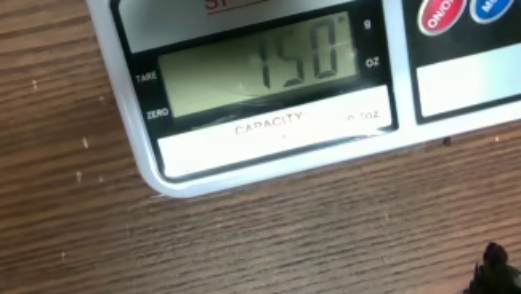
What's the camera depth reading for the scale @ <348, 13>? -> 13.7 cm
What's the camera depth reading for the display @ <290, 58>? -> 14.0 cm
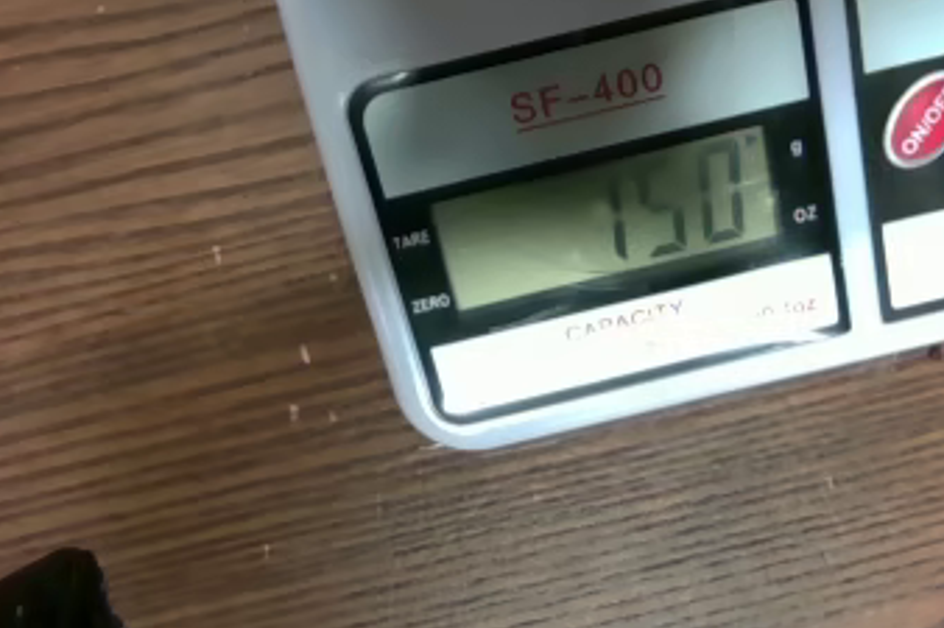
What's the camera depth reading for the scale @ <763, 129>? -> 13.7 cm
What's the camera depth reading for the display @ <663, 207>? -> 14.0 cm
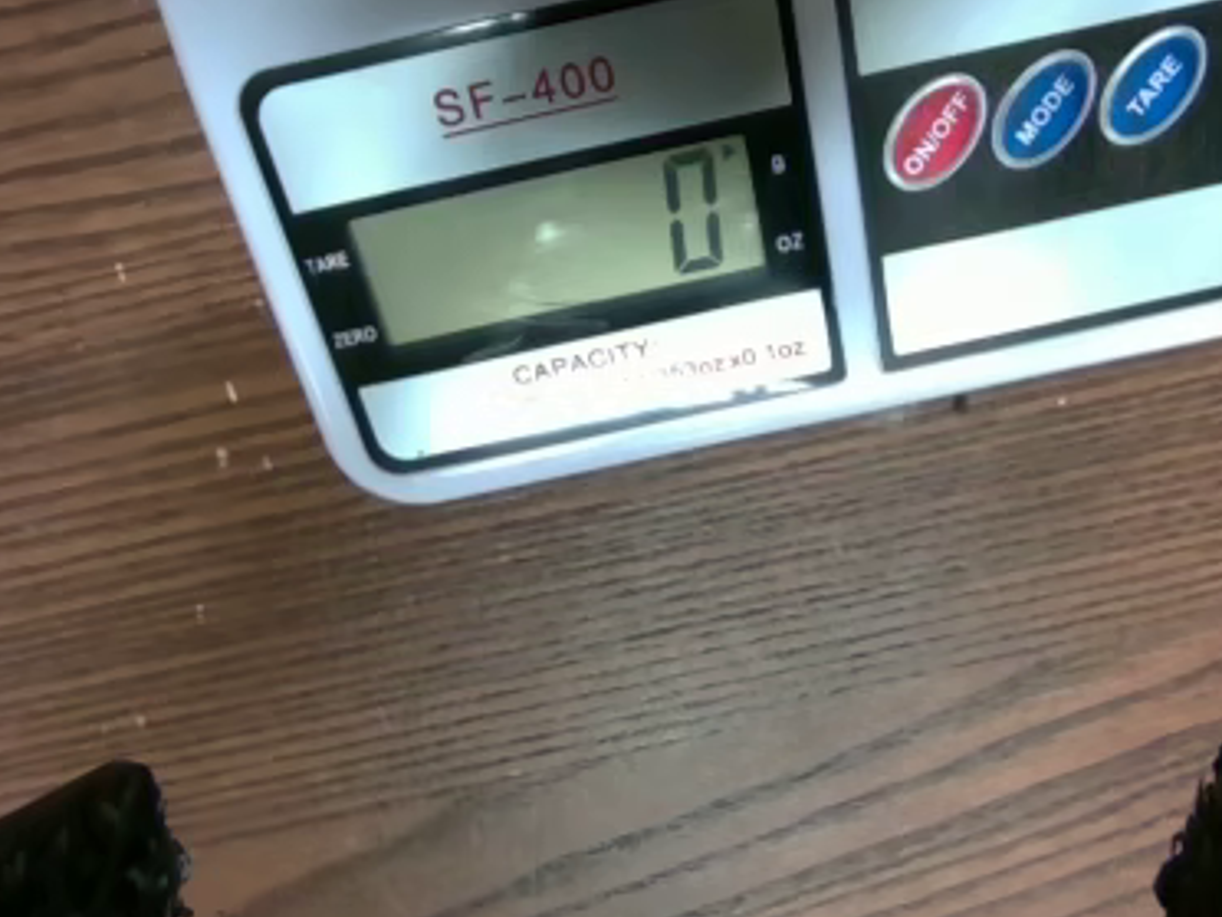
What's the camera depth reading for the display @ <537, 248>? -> 14.1 cm
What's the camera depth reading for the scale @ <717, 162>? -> 13.8 cm
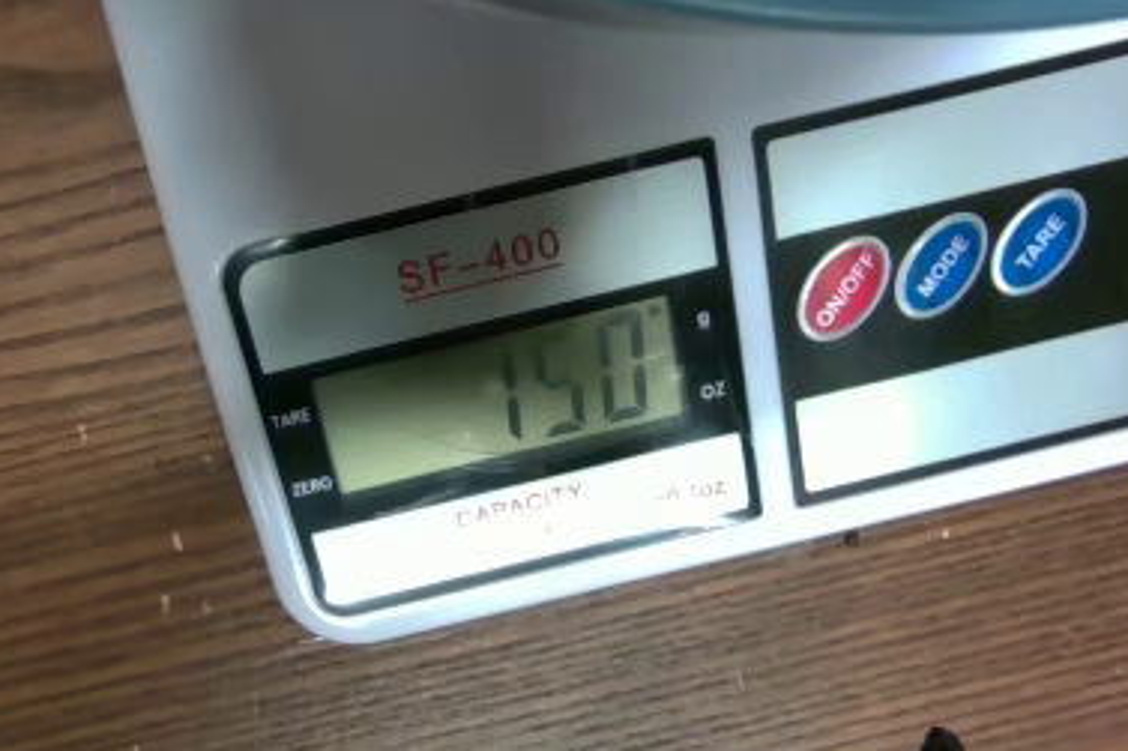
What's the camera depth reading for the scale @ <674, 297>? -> 13.7 cm
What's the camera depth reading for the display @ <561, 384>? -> 13.9 cm
